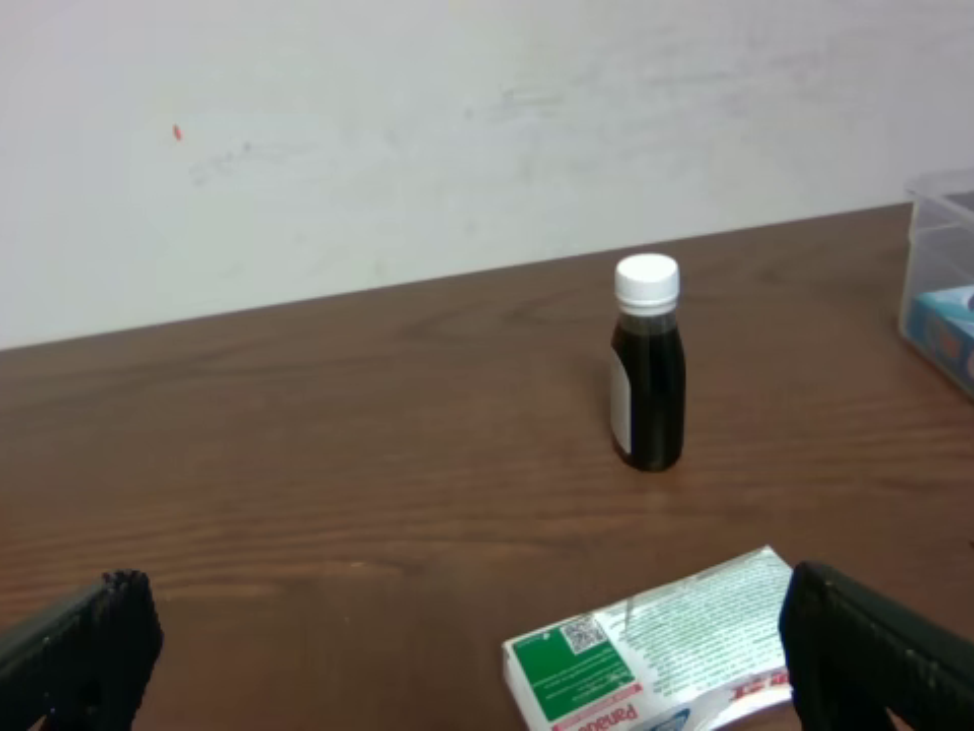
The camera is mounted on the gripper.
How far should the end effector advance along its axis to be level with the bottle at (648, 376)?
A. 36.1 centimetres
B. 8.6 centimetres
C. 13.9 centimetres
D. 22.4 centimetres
D

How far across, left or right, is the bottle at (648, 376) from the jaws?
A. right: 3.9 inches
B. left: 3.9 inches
A

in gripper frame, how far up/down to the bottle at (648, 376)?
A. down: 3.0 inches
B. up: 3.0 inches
A

